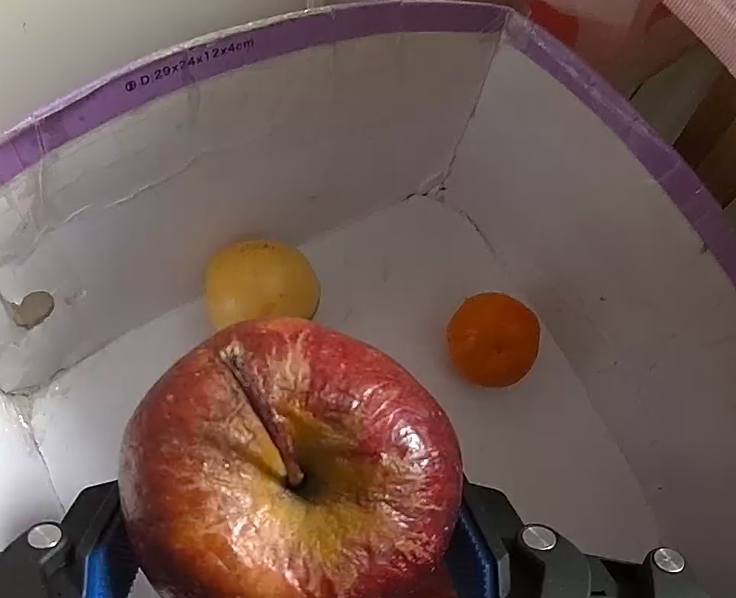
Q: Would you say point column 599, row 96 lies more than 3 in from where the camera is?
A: Yes
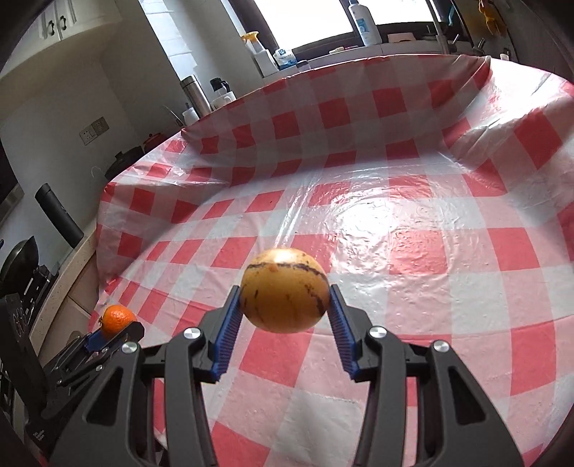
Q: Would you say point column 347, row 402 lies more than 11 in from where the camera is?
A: No
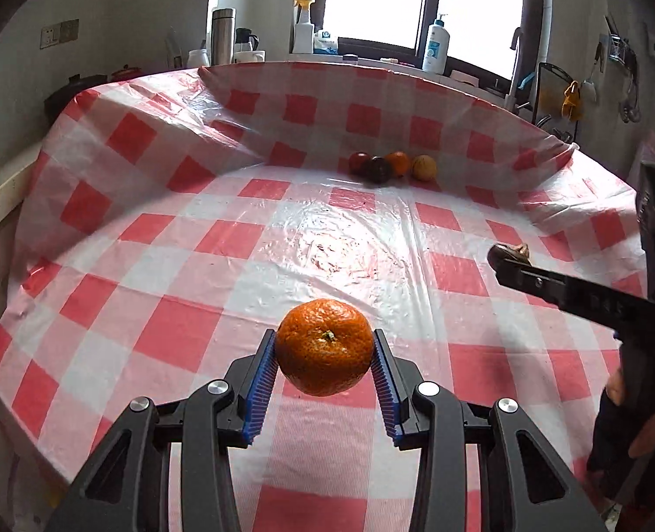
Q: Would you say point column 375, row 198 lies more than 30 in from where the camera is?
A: No
